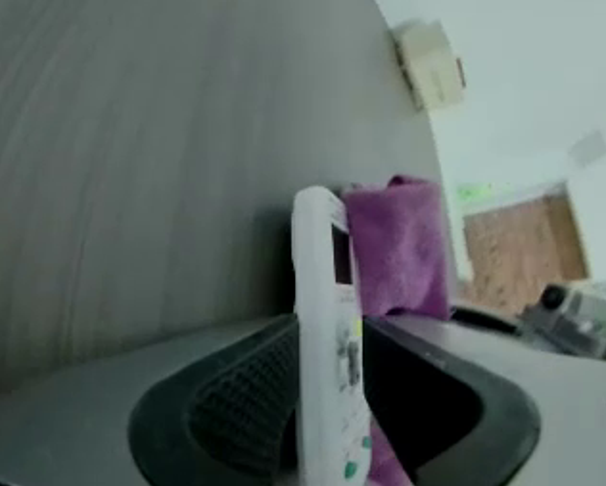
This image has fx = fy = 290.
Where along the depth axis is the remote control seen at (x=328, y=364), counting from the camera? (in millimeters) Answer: 108 mm
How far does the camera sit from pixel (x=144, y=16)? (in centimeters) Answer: 7.4 cm
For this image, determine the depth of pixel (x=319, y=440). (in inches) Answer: 4.0 in
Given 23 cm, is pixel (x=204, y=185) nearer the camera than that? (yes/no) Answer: yes
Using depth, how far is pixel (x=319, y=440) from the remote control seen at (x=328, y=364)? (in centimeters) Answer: 2.9 cm
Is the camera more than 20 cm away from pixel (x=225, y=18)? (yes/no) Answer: no
